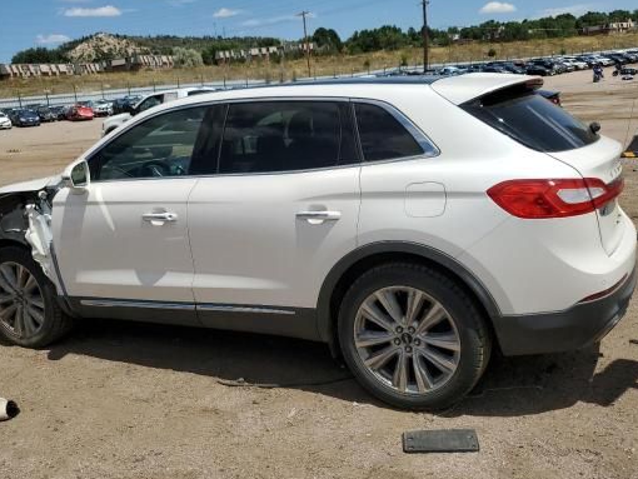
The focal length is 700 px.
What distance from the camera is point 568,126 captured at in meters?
3.91

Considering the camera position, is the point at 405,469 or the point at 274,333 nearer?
the point at 405,469

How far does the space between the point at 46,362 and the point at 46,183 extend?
1.30 m

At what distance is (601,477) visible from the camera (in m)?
3.10

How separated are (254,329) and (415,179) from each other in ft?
4.50

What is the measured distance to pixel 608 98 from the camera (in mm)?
38865

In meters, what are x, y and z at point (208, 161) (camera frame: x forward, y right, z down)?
(4.27, -0.68, -0.47)

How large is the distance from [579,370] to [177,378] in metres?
2.49

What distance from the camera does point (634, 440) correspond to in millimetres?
3380

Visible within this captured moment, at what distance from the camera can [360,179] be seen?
145 inches

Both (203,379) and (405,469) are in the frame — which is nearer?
(405,469)

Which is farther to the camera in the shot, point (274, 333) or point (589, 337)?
point (274, 333)

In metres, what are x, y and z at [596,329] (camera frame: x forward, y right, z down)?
(3.46, 1.37, 0.45)

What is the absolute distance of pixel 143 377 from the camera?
14.9 ft

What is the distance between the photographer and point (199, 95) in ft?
14.6

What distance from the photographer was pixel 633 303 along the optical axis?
529 centimetres

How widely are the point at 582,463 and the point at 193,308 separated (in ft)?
7.73

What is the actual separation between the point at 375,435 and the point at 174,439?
3.51ft

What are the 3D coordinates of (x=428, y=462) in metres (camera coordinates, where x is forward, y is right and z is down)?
(3.31, 0.52, 1.06)

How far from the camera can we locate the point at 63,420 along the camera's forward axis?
158 inches

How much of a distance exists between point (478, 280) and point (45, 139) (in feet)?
129
